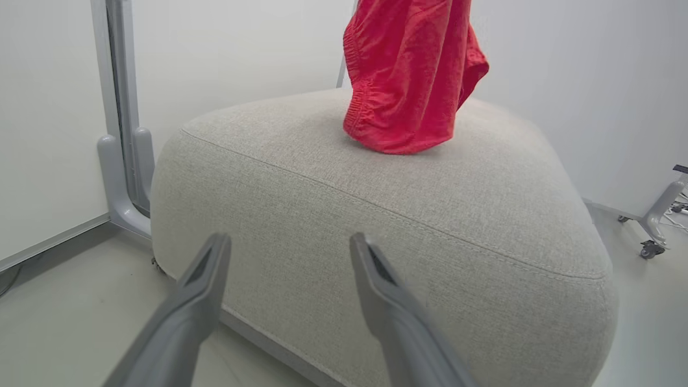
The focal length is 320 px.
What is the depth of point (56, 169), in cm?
53.3
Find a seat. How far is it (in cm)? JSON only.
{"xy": [437, 210], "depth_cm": 29.4}
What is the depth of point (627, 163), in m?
1.045
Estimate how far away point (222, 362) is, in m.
0.502
